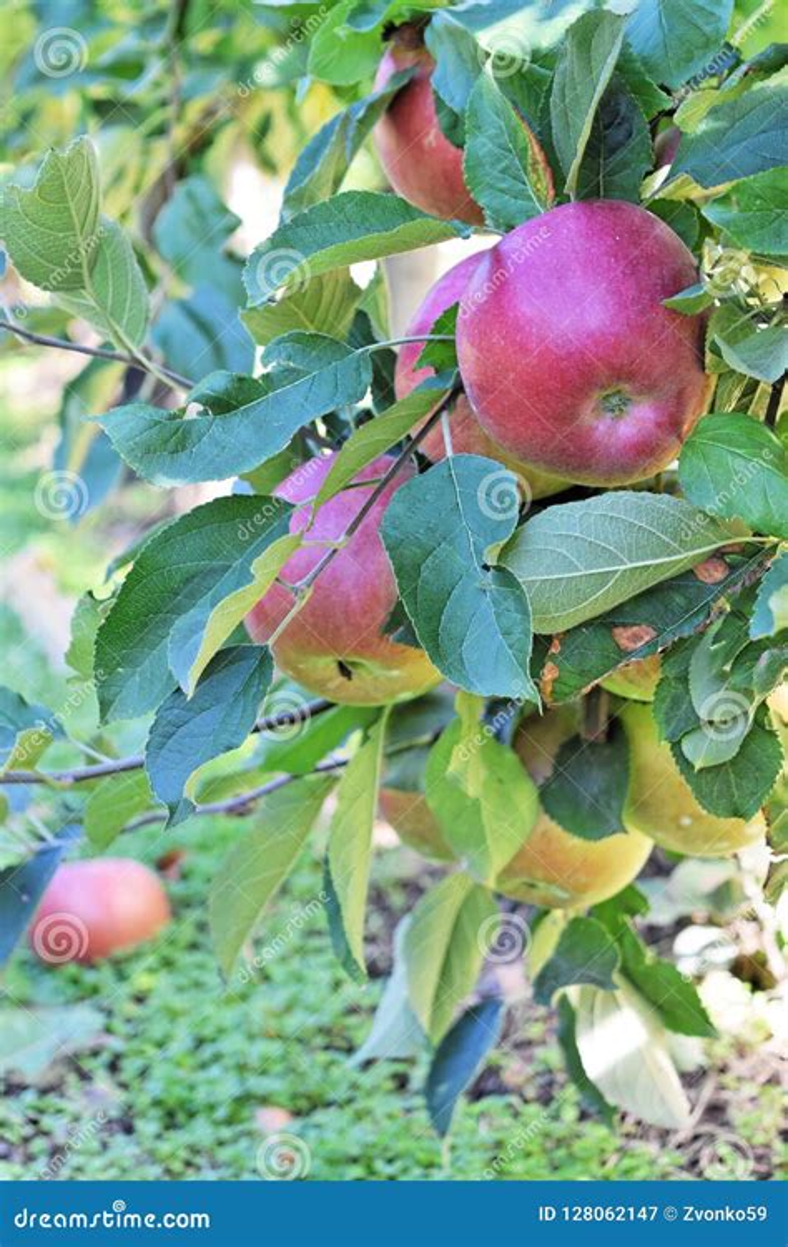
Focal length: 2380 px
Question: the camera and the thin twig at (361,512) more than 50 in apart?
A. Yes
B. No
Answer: B

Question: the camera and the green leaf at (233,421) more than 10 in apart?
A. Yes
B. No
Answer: A

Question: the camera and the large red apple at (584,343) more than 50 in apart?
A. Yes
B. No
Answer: B

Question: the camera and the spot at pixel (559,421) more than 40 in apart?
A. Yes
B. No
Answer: B

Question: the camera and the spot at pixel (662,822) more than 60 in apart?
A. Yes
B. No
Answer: B

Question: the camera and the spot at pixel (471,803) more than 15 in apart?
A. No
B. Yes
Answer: B

